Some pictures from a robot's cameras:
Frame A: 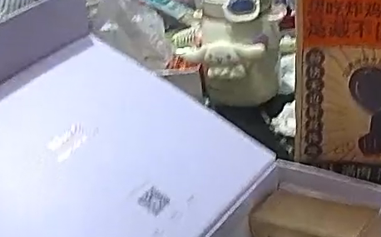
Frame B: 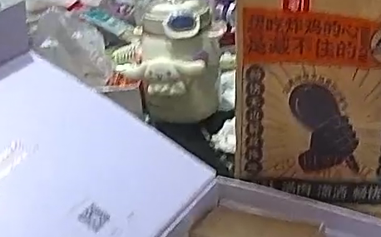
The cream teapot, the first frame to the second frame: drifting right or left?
left
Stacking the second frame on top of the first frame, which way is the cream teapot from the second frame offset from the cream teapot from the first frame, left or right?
left
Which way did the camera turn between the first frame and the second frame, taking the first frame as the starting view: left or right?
right
